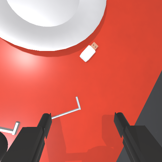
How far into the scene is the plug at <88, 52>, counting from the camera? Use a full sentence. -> The estimated depth of the plug at <88, 52> from the camera is 0.191 m.
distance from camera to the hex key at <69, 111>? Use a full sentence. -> The estimated depth of the hex key at <69, 111> from the camera is 0.186 m.
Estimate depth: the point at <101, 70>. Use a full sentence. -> From the viewpoint of this photo, the point at <101, 70> is 0.205 m away.
